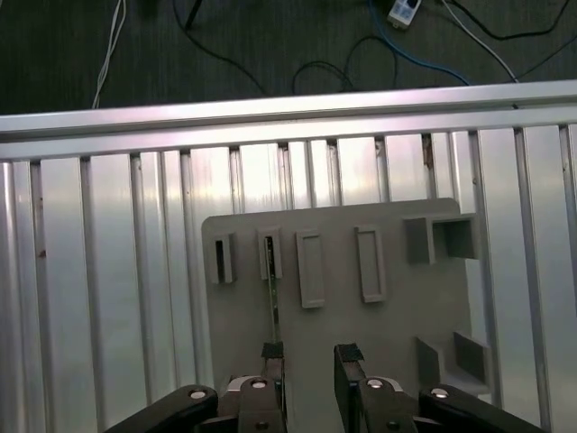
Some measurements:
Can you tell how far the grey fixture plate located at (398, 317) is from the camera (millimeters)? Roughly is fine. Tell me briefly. The depth is 282 mm.
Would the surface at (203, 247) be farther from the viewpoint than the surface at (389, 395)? yes
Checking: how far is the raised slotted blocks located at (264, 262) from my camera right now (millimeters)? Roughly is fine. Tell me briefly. 266 mm.
